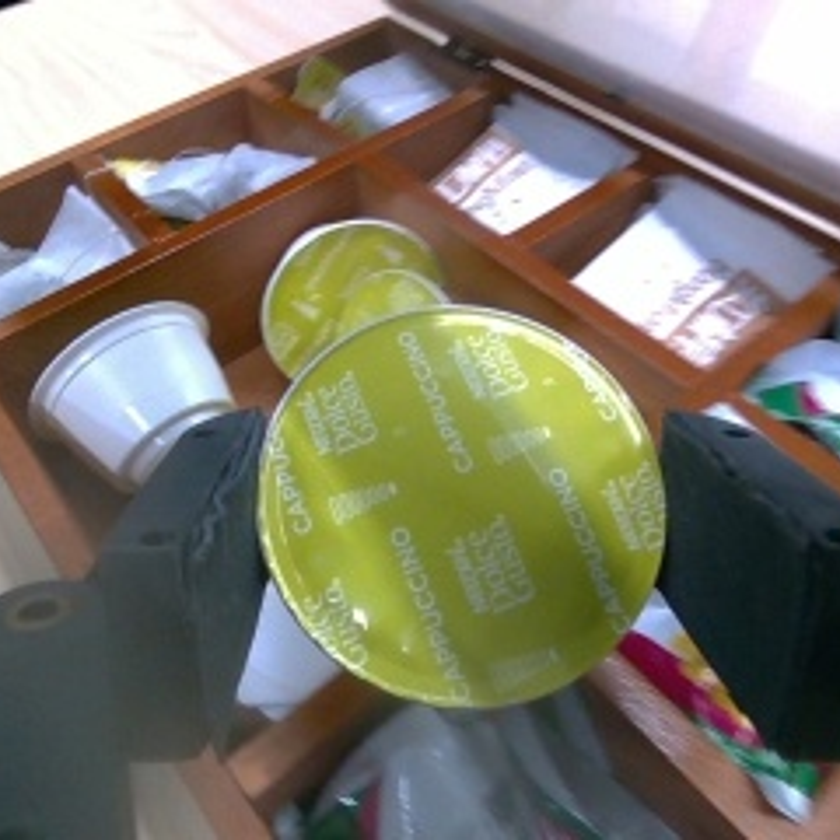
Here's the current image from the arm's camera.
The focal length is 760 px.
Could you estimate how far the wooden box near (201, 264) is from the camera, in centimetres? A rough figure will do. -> 21 centimetres
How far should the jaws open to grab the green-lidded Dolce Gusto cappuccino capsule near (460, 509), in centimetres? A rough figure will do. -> 5 centimetres
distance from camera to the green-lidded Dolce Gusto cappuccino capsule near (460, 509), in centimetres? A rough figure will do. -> 9 centimetres
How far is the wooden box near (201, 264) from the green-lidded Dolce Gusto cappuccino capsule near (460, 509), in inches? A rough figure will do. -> 6 inches
